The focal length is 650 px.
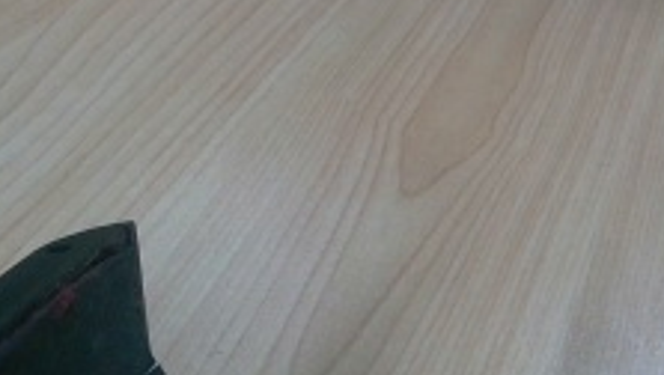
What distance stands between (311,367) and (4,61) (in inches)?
5.35

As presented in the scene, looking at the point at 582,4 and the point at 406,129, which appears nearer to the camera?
the point at 406,129

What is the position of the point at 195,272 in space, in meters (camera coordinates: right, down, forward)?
(-0.030, 0.019, 0.147)

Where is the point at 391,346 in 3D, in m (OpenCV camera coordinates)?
(0.013, 0.033, 0.133)

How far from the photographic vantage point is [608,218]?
0.513 ft

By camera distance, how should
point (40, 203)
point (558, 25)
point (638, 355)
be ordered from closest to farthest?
point (638, 355)
point (40, 203)
point (558, 25)

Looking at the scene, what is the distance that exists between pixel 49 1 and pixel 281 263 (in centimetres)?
13.2

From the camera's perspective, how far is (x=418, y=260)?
14.8 cm

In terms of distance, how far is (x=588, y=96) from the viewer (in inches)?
7.42

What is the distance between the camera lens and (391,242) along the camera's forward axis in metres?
0.152

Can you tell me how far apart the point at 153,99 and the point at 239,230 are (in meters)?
0.055

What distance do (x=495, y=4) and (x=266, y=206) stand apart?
116 millimetres

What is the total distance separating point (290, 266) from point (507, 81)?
9.1cm

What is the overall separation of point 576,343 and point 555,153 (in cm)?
5.9

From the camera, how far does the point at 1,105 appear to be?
0.610 ft

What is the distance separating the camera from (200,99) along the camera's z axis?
7.37 inches

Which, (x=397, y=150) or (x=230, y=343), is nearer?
(x=230, y=343)

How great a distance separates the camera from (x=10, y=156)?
173 mm

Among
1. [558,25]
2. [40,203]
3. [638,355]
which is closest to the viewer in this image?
[638,355]

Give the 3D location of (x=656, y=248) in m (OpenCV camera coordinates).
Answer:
(0.079, 0.015, 0.150)

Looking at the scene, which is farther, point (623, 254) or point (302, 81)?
point (302, 81)

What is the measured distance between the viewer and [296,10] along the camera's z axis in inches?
8.58

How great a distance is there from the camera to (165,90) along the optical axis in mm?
190
